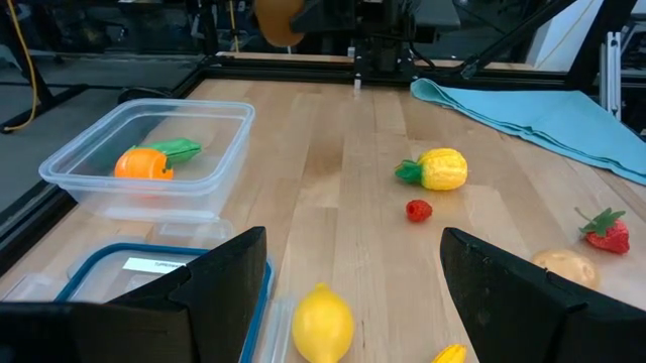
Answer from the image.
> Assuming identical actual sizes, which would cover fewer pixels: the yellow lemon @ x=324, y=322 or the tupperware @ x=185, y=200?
the tupperware
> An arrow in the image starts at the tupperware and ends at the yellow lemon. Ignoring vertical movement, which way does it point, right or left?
right
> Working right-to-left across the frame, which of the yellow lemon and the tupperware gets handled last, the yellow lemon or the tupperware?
the tupperware
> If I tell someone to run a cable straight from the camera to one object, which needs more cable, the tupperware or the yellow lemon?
the tupperware
